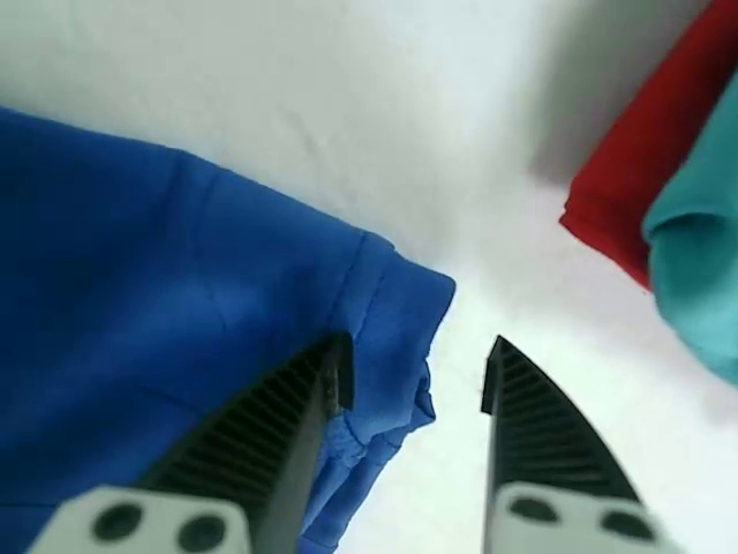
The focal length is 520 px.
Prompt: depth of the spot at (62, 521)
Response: The depth is 6.9 centimetres.

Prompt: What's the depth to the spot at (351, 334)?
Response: The depth is 12.9 centimetres.

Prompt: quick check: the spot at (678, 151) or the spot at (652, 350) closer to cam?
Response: The spot at (678, 151), by the look of it.

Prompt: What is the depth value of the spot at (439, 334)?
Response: It's about 14.8 centimetres away.

